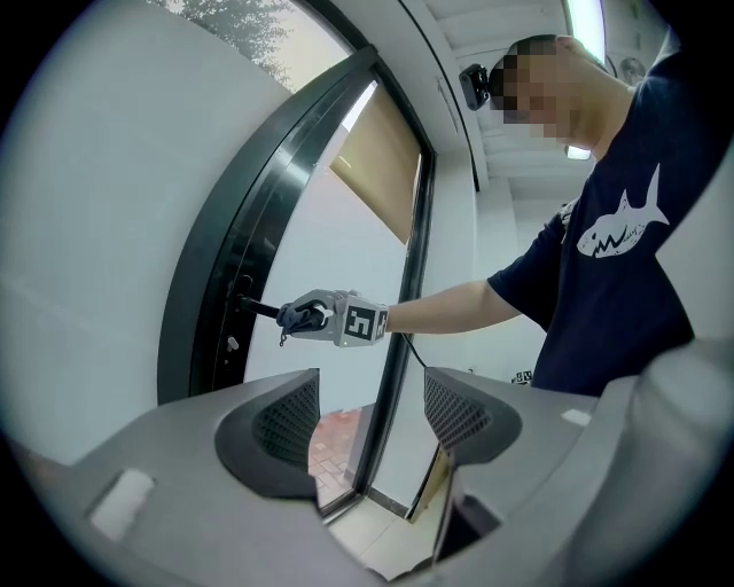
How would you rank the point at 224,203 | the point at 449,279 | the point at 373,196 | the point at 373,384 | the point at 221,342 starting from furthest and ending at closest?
the point at 449,279 > the point at 373,384 > the point at 373,196 > the point at 221,342 > the point at 224,203

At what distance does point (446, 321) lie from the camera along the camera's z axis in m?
0.335

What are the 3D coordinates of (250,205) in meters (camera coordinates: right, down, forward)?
(-0.241, -0.178, 0.293)

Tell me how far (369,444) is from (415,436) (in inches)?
10.16

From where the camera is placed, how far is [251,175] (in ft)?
0.903

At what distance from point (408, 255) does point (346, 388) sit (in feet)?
2.474

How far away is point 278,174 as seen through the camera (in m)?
0.330

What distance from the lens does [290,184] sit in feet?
1.217

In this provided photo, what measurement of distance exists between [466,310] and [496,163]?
1846 mm

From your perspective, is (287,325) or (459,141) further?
(459,141)

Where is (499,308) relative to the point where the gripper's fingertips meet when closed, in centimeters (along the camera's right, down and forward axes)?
(25.7, -2.0, 19.2)

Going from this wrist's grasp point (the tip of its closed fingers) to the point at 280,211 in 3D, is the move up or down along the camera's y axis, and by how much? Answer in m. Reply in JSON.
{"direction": "up", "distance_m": 0.247}

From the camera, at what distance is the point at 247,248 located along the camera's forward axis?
30.8 centimetres

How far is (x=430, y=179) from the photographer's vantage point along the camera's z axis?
3.541ft

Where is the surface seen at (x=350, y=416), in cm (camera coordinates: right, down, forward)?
(-8.6, 58.9, 71.4)

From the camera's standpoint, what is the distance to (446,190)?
1.045 metres

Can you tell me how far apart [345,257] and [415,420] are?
0.914 m

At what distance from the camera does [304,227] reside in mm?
449

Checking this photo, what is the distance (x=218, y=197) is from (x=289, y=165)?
0.654ft

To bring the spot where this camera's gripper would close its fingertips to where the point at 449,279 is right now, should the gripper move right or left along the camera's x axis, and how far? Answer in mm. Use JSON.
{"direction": "right", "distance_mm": 444}

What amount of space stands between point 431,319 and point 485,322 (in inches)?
4.67

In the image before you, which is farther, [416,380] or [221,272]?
[416,380]

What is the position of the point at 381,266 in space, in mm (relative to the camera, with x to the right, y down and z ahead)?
(55, -114, 749)

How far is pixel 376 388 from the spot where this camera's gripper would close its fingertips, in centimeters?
81.6

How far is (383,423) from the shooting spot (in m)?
0.821

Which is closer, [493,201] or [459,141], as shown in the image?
[459,141]

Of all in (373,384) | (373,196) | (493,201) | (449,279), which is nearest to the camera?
(373,196)
